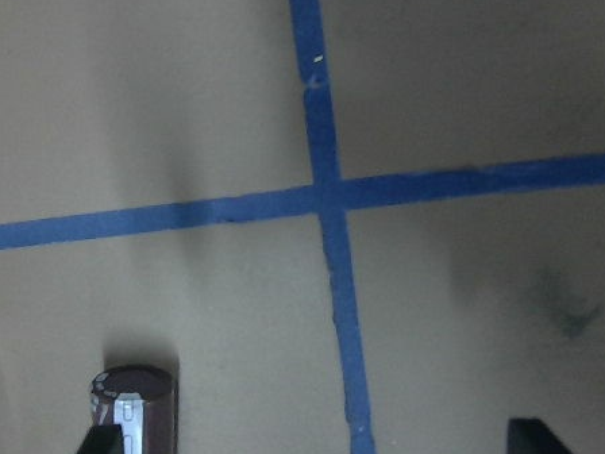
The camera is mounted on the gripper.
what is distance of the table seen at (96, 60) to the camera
Approximately 21.8cm.
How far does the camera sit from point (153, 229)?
It's 23.0cm away.
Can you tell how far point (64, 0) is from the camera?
Close to 21.5cm.
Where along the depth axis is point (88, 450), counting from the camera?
13.1cm, roughly.
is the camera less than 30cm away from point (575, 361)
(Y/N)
Y
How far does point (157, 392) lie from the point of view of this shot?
The depth is 22.4cm.
